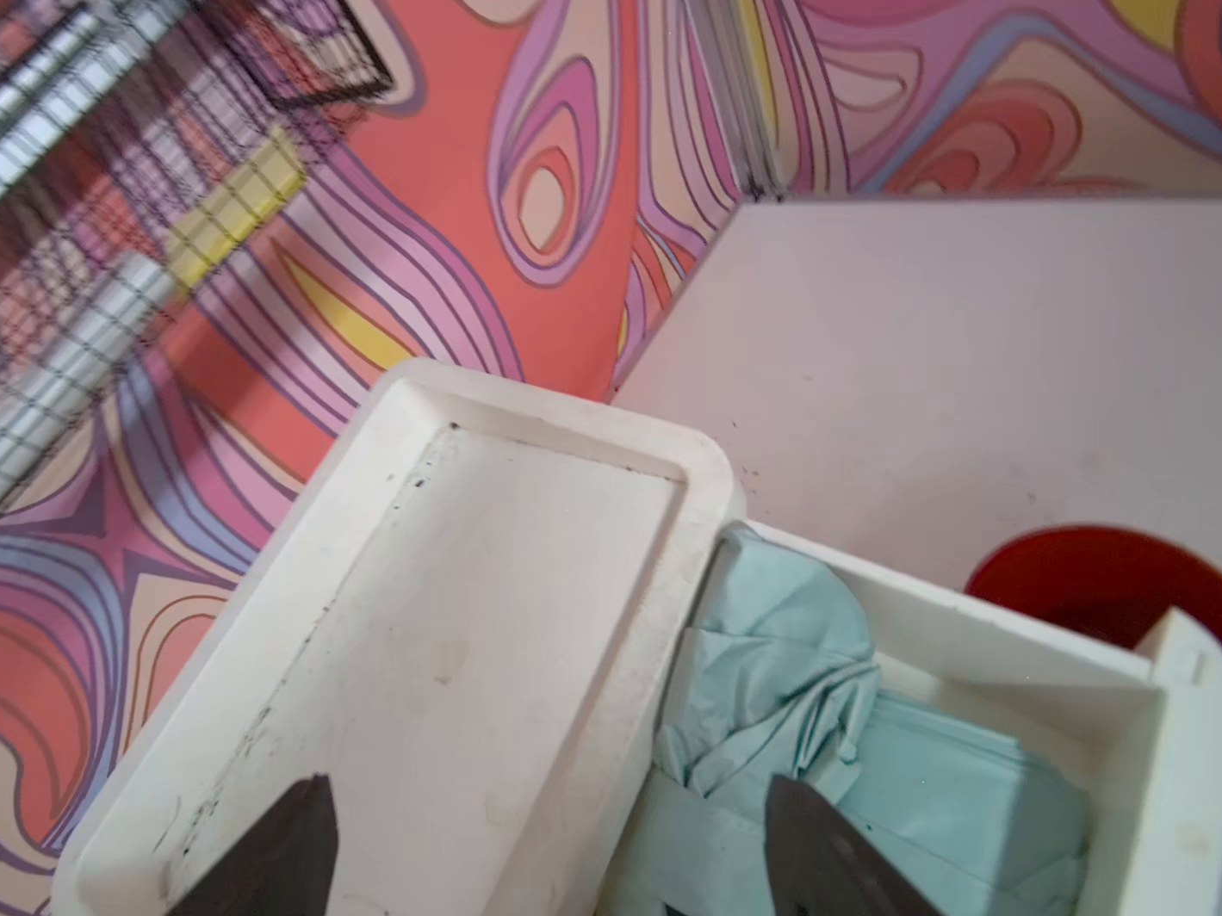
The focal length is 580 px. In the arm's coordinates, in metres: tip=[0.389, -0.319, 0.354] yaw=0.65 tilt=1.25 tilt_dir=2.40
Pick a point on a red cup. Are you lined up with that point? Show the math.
Red cup: at (1112, 587)
Spot straight below the gripper: (719, 911)
Error right in the image ≈ 0.175 m
Error up in the image ≈ 0.121 m
Image right, in the arm's axes = (cos(yaw), sin(yaw)) = (cos(0.65), sin(0.65)) = (0.796, 0.605)
Image up, in the arm's axes = (-sin(yaw), cos(yaw)) = (-0.605, 0.796)
Move = error right × image right + error up × image up = 0.175 × (0.796, 0.605) + 0.121 × (-0.605, 0.796) = (0.066, 0.202) m
New position = tip + move = (0.389, -0.319) + (0.066, 0.202) = (0.455, -0.117) m
Length of the move = √(0.066² + 0.202²) = 0.213 m
Lined up (within 0.02 m)? 0.213 ≥ 0.02, so no
